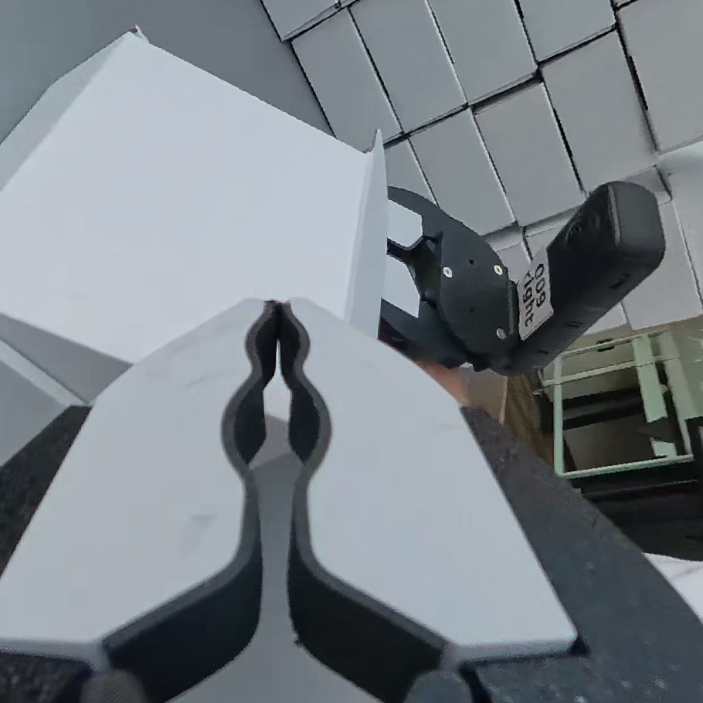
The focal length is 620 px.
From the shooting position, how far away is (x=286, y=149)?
0.790 ft

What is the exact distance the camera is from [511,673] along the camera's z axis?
63 mm

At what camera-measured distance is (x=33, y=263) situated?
156 millimetres

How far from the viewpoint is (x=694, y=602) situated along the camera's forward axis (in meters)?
0.513

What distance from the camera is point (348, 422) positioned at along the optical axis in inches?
3.62

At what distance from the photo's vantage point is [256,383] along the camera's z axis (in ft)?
0.324

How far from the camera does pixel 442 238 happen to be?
32.9 cm

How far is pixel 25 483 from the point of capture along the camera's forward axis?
0.250 ft
